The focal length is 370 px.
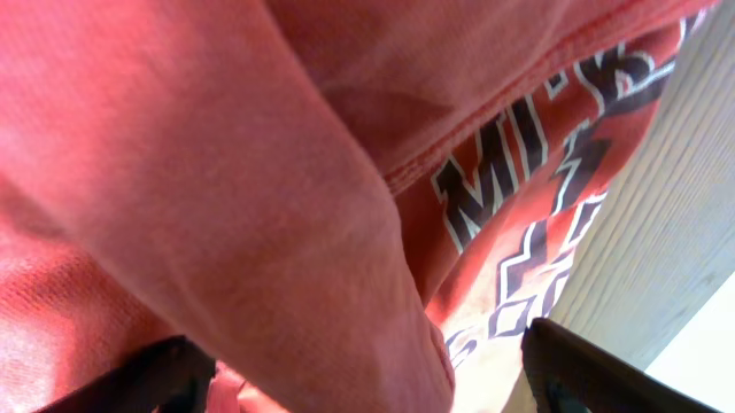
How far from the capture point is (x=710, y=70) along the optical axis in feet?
0.505

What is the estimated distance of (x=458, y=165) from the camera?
0.108 m

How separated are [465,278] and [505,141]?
5.7 centimetres

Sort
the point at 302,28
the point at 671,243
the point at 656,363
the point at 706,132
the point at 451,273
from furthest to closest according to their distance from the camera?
the point at 656,363, the point at 671,243, the point at 706,132, the point at 451,273, the point at 302,28

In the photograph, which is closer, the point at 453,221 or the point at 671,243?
the point at 453,221

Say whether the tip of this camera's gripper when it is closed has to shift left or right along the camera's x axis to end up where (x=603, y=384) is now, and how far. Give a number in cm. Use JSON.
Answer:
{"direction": "right", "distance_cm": 4.2}

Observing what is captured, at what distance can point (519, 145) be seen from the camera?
0.101 meters

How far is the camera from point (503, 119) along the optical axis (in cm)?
10.3

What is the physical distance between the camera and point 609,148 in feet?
0.420

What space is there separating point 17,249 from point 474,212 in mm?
102

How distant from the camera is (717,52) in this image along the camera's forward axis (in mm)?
148

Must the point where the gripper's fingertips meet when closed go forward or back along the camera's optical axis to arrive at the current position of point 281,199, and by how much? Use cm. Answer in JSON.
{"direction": "back", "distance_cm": 3.8}

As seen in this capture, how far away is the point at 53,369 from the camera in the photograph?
0.076m

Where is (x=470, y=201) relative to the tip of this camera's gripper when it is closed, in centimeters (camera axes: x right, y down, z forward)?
(3.0, -3.6, 1.3)

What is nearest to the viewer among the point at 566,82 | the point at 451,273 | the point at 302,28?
the point at 302,28

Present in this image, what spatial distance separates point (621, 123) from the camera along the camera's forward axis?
0.121 meters

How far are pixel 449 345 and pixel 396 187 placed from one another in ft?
0.425

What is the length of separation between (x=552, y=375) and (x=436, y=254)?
4.5 cm

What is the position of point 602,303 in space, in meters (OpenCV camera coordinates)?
(0.187, 0.077, 0.299)

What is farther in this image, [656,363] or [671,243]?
[656,363]

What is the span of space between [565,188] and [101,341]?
5.77 inches

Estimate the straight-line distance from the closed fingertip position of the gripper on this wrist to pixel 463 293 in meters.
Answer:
0.061

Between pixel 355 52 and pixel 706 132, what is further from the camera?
pixel 706 132

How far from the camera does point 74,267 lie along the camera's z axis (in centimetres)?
6.8

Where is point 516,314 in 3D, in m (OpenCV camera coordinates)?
(0.080, 0.059, 0.203)

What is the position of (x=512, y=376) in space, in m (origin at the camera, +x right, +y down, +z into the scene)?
(0.108, 0.128, 0.281)

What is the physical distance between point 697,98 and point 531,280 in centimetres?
10.9
